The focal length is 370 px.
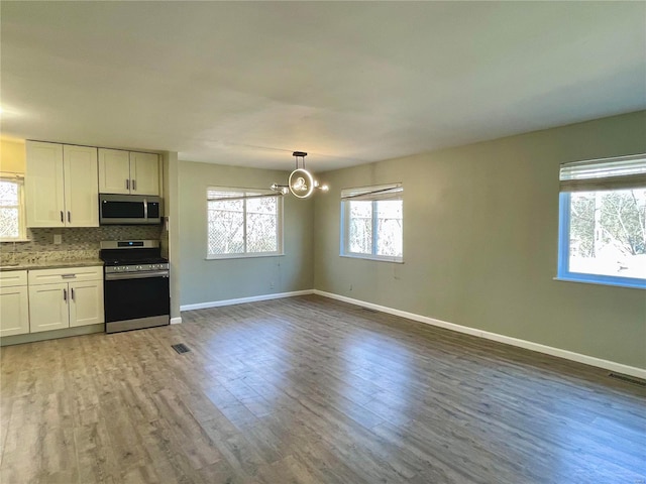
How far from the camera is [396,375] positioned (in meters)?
3.55

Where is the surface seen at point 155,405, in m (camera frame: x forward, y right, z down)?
(2.97, -1.36, 1.33)

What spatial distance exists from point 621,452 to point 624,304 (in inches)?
68.5

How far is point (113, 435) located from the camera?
101 inches

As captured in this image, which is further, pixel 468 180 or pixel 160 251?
pixel 160 251

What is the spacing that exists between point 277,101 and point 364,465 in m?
2.78

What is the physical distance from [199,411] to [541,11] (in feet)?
11.1

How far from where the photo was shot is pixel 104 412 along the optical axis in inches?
113

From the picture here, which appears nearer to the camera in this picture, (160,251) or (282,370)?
(282,370)

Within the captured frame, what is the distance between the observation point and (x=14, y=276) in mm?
4410

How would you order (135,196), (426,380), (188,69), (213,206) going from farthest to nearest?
(213,206), (135,196), (426,380), (188,69)

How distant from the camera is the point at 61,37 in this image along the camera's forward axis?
2.08m

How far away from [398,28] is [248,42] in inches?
33.3

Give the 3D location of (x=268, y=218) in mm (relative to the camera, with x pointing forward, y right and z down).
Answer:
(7105, -1046, -460)

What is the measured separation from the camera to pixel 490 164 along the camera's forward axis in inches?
181

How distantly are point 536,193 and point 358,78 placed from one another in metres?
2.72

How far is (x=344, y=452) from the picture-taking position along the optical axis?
237 cm

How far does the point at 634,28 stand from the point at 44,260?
6433mm

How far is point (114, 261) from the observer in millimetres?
5023

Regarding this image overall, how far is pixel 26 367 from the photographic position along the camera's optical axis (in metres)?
3.78

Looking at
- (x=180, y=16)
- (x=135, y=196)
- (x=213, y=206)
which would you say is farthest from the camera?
(x=213, y=206)

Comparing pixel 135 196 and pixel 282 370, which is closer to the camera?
pixel 282 370

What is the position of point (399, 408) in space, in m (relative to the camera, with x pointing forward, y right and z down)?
(2.92, 0.61, 1.33)
